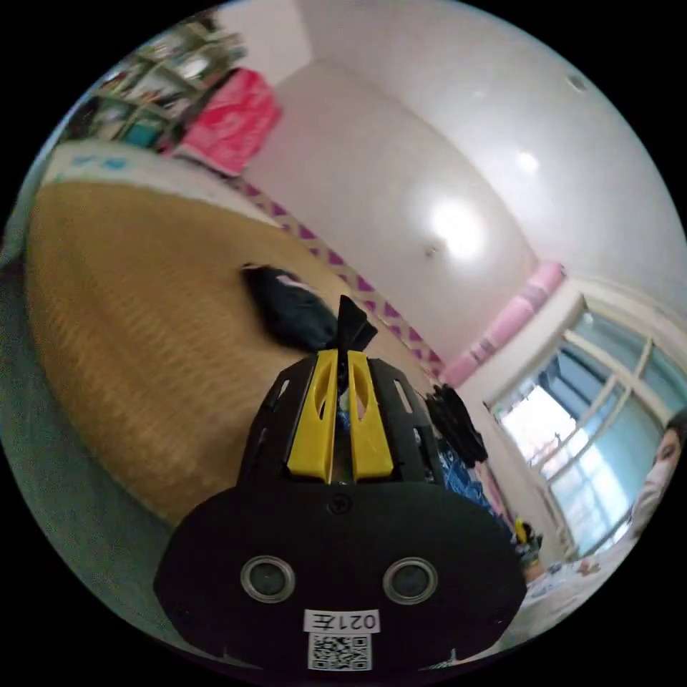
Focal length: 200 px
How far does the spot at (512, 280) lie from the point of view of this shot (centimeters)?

Estimated at 211.1 centimeters.

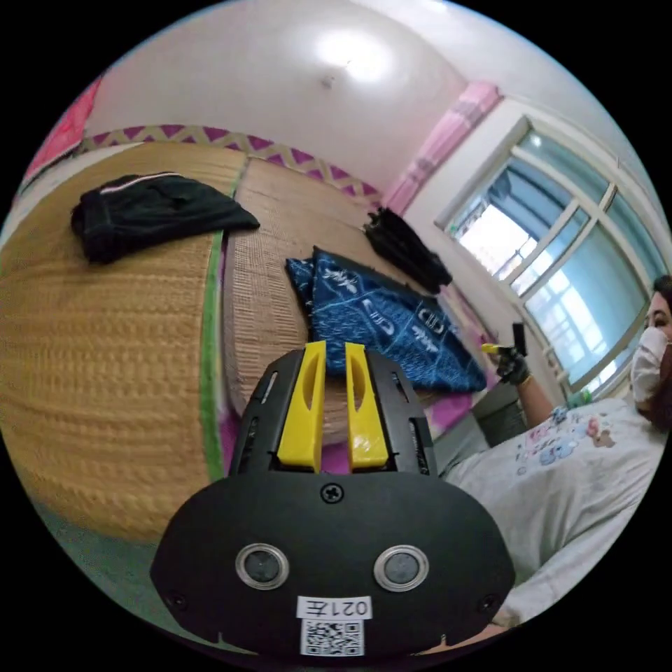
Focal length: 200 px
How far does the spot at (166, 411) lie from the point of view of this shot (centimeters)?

Estimated at 16.3 centimeters.

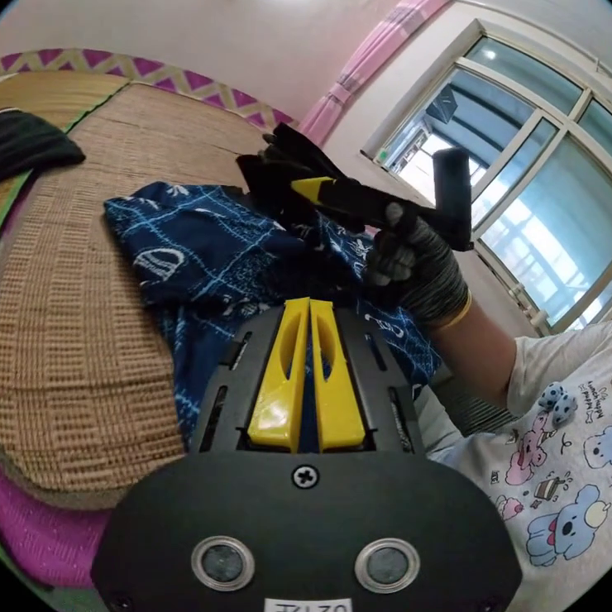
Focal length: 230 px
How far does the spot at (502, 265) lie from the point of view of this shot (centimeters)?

Estimated at 128.2 centimeters.

